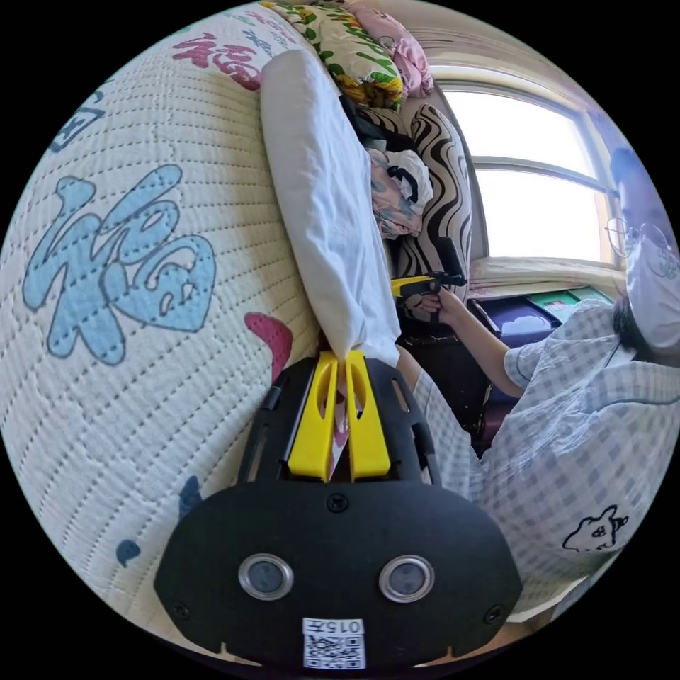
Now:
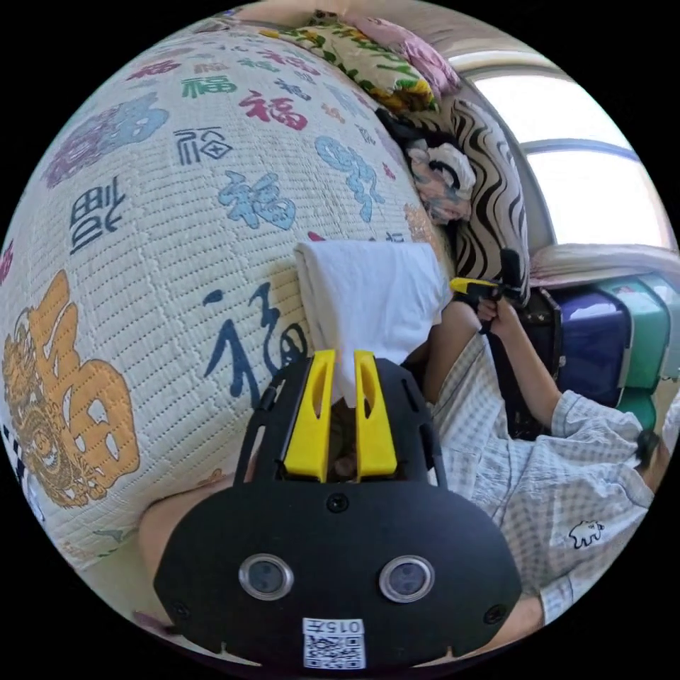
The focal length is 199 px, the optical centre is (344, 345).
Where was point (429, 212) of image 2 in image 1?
[379, 225]
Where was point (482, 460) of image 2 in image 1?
hidden
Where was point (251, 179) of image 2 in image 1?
[110, 190]
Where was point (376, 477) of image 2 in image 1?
on the gripper
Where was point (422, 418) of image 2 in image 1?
on the gripper
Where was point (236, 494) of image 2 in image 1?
on the gripper
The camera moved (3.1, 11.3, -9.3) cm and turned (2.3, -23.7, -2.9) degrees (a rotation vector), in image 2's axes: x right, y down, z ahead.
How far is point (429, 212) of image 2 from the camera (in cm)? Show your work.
Same point in image 1: (379, 225)
Lens distortion: too large to triangulate
Estimated depth ≈ 48.4 cm
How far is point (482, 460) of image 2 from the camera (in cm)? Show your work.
Same point in image 1: hidden, so can't triangulate
Estimated depth ≈ 27.6 cm
